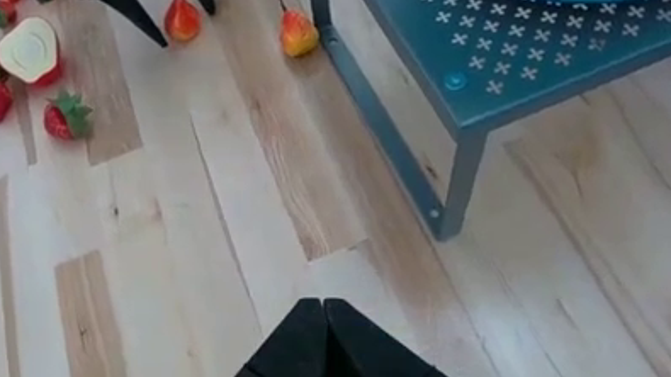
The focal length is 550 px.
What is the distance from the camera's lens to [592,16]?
0.878ft

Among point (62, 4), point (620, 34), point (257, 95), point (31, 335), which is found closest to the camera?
point (620, 34)

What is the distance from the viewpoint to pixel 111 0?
1.397ft

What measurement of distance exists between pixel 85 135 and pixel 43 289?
135 millimetres

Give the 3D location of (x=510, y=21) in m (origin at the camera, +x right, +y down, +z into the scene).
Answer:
(0.080, -0.077, 0.272)

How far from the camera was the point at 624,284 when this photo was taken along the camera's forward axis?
0.343 m

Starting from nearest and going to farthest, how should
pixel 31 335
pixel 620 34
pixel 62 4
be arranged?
pixel 620 34 < pixel 31 335 < pixel 62 4

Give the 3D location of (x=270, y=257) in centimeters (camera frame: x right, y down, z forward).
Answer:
(-4.5, 4.7, 37.3)

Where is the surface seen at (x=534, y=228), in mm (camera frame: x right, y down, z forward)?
(125, 26, 366)

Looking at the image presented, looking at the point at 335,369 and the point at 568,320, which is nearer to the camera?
the point at 335,369

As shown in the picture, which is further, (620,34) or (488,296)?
(488,296)

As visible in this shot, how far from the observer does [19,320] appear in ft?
1.202

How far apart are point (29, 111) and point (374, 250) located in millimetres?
326

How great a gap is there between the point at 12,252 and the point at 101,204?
7.7cm

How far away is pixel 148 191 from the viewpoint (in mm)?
409

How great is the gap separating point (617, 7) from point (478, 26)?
60 mm

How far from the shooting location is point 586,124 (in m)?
0.399

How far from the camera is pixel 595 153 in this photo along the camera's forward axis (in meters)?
0.388

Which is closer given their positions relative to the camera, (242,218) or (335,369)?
(335,369)

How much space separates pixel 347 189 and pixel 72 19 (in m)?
0.327

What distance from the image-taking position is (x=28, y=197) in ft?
1.368

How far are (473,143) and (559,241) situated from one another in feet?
0.441

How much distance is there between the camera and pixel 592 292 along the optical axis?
343 millimetres
